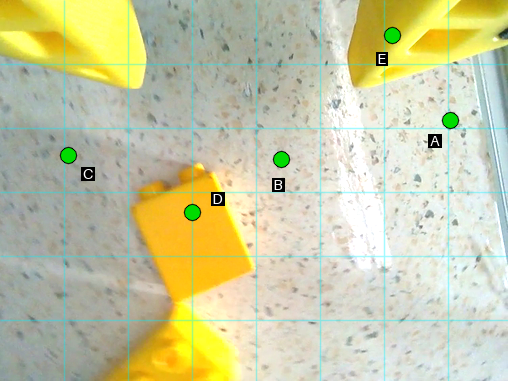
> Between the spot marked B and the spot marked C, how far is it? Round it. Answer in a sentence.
The real-world distance between the spot marked C and the spot marked B is approximately 3 inches.
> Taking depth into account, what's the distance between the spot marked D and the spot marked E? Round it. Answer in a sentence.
The real-world distance between the spot marked D and the spot marked E is approximately 3 inches.
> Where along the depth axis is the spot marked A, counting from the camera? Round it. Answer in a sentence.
The spot marked A appears at a camera distance of 5 inches.
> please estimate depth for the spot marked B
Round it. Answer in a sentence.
The spot marked B appears at a camera distance of 5 inches.
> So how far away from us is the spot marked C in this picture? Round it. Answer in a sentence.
In camera coordinates, the spot marked C has a depth of 5 inches.
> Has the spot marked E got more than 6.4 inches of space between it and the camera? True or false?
false
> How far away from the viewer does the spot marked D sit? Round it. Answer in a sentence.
Along the camera's viewing axis, the spot marked D is 4 inches out.
